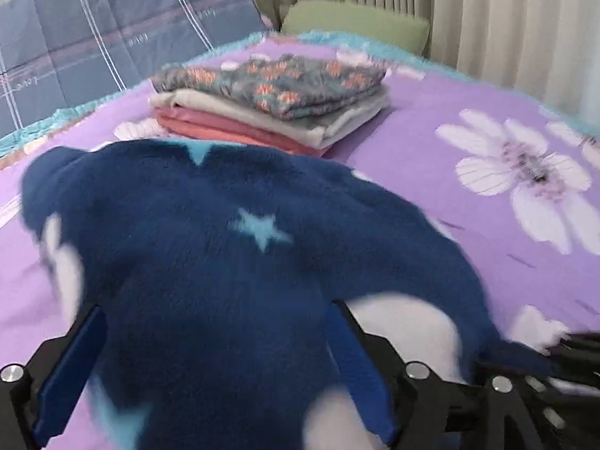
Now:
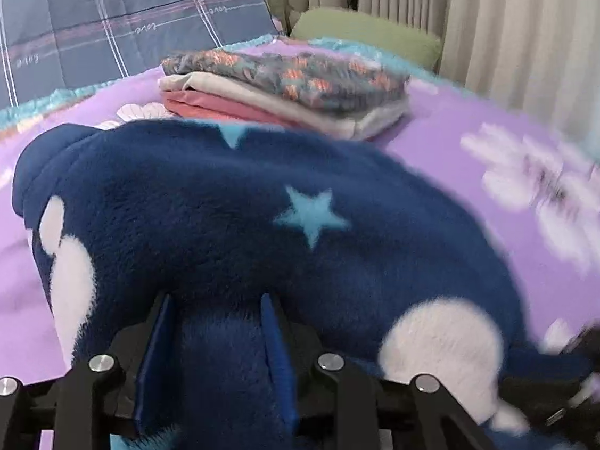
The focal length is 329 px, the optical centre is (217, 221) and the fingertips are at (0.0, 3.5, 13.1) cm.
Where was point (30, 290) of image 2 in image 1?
[47, 303]
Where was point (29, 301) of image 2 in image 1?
[47, 313]
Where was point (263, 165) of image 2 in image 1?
[223, 184]
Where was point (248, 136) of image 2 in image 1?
[213, 155]
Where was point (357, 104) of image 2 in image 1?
[330, 108]
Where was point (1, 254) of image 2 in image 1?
[24, 273]
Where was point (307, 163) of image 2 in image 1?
[263, 181]
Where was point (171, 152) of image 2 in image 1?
[141, 174]
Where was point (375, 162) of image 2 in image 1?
[327, 175]
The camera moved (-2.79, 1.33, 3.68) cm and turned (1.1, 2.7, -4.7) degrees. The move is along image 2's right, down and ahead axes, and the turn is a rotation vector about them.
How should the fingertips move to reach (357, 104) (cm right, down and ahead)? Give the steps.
Match in image 1: (330, 108)
Lens distortion: too large to triangulate
Depth ≈ 29.7 cm
Right of the camera ≈ 14.1 cm
Down from the camera ≈ -11.8 cm
From the fingertips = (right, down, depth) - fingertips = (14.1, -11.8, 29.7) - (0.0, 3.5, 13.1) = (14.1, -15.3, 16.6) cm
Would the fingertips close on that exact spot? no
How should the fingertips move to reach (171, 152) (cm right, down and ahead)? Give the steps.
Match in image 1: (141, 174)
Lens distortion: small
Without the rotation = (141, 174) rotated by (-1.1, -2.7, 4.7) degrees = (129, 173)
Disparity in x = 129 - 171 = -42 px
Pixels from centre = 129 - 217 = -88 px
Depth = (focal length × move right - pixels from centre × move ahead) / disparity = (329 × (-2.79) - (-88) × 3.68) / (-42) = (-917.91 - (-323.84)) / (-42) = -594.07 / (-42) = 14.1 cm
Right of the camera = (x - centre x) × depth / focal length = (171 - 217) × 14.1 / 329 = -2.0 cm
Down from the camera = (y - centre y) × depth / focal length = (152 - 221) × 14.1 / 329 = -3.0 cm
From the fingertips = (right, down, depth) - fingertips = (-2.0, -3.0, 14.1) - (0.0, 3.5, 13.1) = (-2.0, -6.5, 1.0) cm
Would the fingertips close on that exact spot? no
